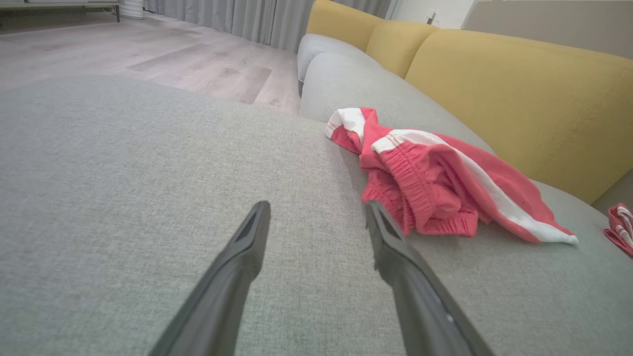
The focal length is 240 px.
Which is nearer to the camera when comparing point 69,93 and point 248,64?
point 69,93

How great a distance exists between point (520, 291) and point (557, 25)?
1.374 meters

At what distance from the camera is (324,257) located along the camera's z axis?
17.2 cm

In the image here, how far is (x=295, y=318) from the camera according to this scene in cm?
13.8

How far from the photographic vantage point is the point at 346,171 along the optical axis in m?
0.270

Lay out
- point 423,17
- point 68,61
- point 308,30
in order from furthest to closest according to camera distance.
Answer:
point 308,30
point 423,17
point 68,61

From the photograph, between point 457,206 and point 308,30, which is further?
point 308,30

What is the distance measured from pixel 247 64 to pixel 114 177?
2229mm

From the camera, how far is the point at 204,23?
3035mm

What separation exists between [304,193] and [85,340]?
0.539ft

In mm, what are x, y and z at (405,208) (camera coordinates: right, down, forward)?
(71, 15, 192)

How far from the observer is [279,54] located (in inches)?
111.02

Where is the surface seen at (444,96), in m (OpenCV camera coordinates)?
(0.589, -0.428, 1.101)

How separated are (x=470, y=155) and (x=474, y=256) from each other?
0.321 ft

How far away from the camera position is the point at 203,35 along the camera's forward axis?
8.459 ft

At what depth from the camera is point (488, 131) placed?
81.3cm

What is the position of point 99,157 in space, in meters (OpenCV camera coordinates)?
(-0.177, -0.025, 0.191)

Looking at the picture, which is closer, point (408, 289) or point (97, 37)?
point (408, 289)

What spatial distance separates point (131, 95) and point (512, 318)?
1.502 feet

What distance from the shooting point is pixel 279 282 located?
15.0 cm

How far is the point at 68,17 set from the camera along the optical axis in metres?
1.832

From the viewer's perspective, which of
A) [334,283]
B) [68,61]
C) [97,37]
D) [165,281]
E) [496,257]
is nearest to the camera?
[165,281]

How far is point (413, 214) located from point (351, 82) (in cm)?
73.0
